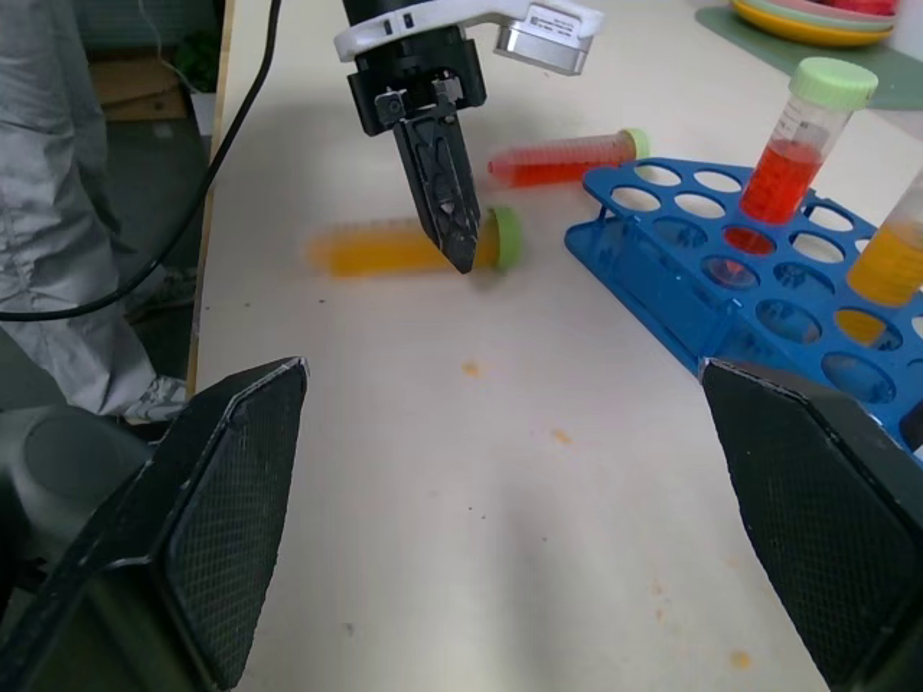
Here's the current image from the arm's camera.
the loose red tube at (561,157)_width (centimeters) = 2.7
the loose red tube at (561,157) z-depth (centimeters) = 37.1
